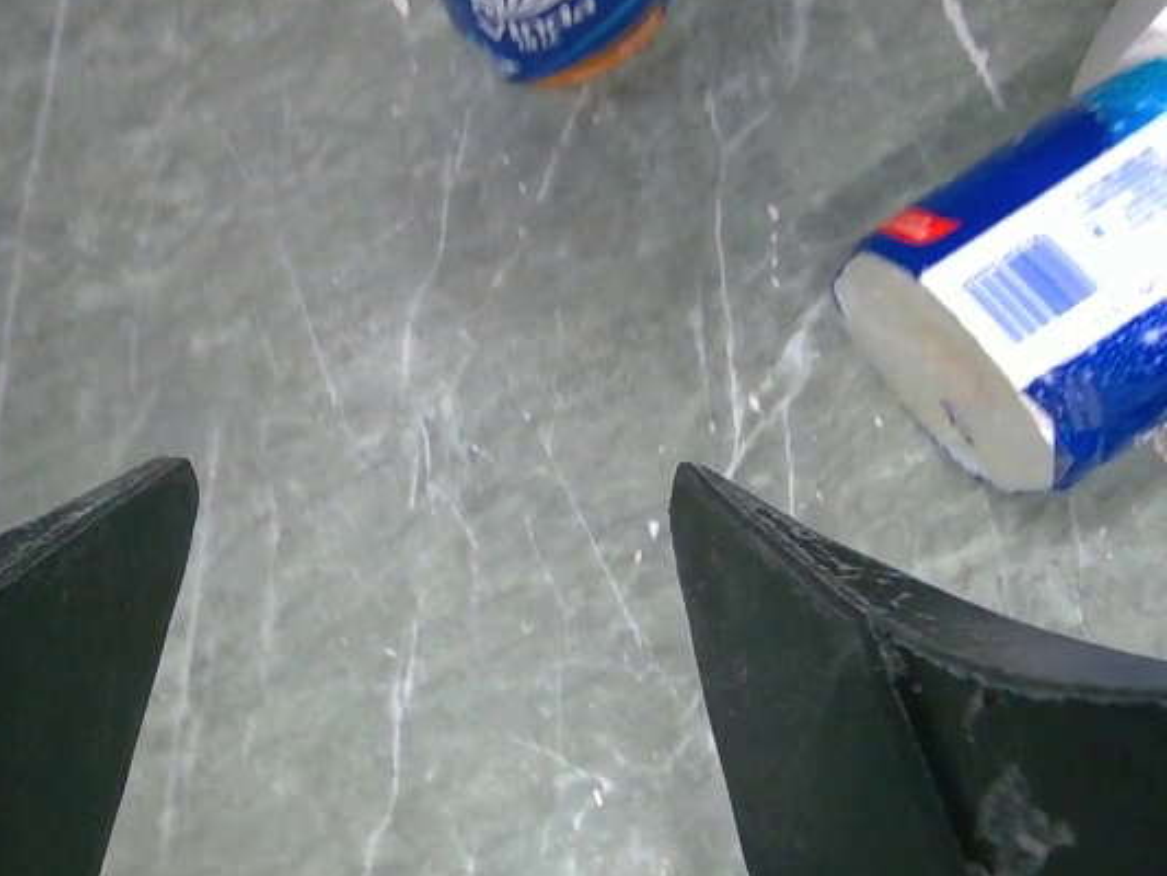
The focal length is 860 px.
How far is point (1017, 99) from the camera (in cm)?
35.4
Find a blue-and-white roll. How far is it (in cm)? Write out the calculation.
Pixel: (1008, 298)
Opposite edges: (985, 160), (1156, 425)
Apparent size = √((1156 − 985)² + (425 − 160)²) = 315 px
True size ≈ 9.4 cm
Depth = focal length × true size / apparent size = 860 × 9.4 / 315 = 25.7 cm
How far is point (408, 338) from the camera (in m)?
0.396
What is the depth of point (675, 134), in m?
0.383
